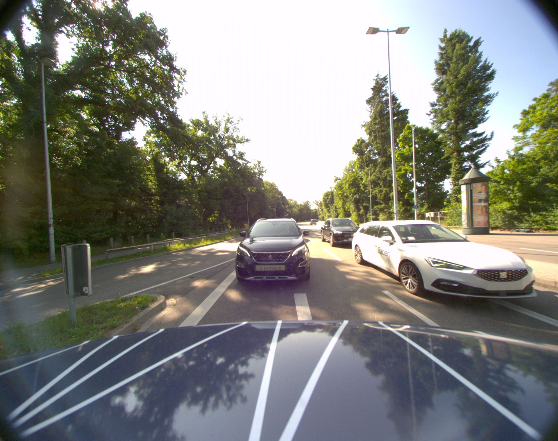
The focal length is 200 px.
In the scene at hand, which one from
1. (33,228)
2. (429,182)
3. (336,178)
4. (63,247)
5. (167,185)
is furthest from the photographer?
(336,178)

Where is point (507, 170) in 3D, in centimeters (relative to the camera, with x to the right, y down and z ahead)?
(2195, -502, 1893)

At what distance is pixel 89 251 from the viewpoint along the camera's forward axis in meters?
12.9

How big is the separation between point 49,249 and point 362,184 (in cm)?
4758

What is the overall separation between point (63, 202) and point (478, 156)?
131 ft

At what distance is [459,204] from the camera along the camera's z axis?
21928mm

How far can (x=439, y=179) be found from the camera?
93.6 feet

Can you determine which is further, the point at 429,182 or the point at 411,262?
the point at 429,182

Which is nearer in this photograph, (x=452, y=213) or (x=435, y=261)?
(x=435, y=261)

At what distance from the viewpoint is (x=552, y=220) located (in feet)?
45.6

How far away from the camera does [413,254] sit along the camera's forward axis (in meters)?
3.97

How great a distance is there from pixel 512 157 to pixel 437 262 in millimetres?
21850

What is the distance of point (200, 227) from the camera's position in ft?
87.2

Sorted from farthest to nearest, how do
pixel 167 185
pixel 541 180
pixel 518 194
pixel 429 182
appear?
pixel 429 182, pixel 167 185, pixel 518 194, pixel 541 180

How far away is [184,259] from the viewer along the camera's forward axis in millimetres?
9641

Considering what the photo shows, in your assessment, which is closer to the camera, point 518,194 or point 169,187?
point 518,194

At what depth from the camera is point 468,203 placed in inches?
605

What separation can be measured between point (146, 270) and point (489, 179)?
22.9 meters

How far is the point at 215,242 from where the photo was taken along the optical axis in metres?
16.8

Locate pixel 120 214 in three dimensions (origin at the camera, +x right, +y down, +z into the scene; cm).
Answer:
(-1742, -90, 2134)

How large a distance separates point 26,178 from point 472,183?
28669 mm

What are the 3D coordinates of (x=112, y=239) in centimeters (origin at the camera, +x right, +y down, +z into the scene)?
(-1309, 129, 1533)

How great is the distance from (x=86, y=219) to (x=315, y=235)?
18485 millimetres
